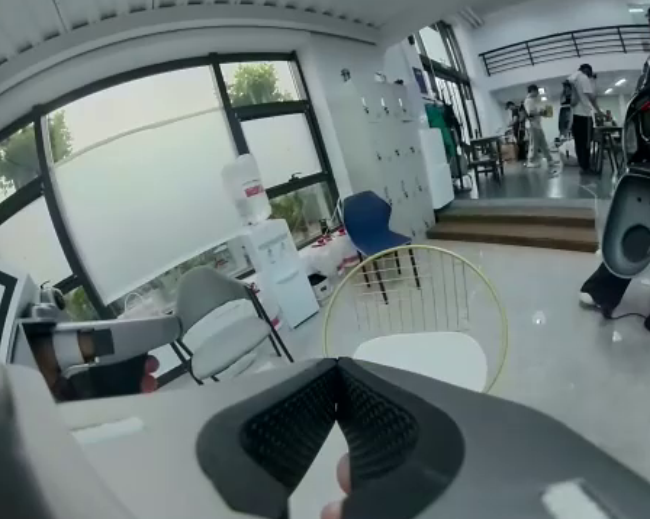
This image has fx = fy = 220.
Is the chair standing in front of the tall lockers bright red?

No, the chair in front of the lockers is dark blue.

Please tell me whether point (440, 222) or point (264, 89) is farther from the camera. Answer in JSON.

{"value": "point (440, 222)"}

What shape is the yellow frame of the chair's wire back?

The yellow frame is a rounded, curved hoop.

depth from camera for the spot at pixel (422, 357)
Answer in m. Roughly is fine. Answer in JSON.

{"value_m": 0.6}

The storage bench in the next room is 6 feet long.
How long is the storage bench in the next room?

6 feet

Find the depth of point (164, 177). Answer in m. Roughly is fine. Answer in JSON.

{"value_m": 1.6}

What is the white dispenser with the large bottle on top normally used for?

It is normally used for dispensing drinking water.

